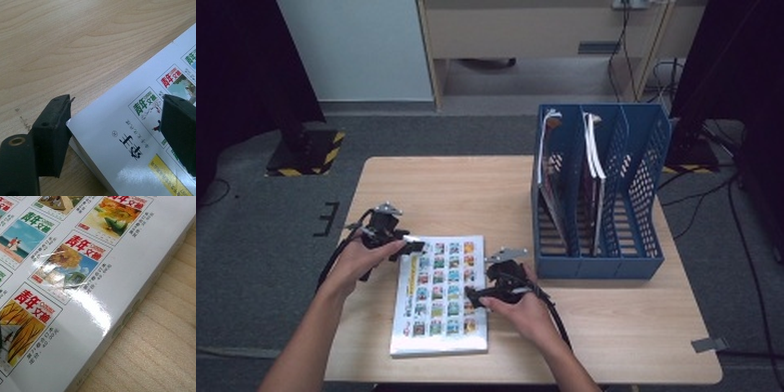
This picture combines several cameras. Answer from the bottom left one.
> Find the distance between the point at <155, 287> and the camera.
11.7 centimeters
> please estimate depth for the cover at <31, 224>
12.4 centimeters
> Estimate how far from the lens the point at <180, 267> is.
12.1 centimeters
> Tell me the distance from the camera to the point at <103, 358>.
10.5 centimeters
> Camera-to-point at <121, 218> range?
11.8 centimeters
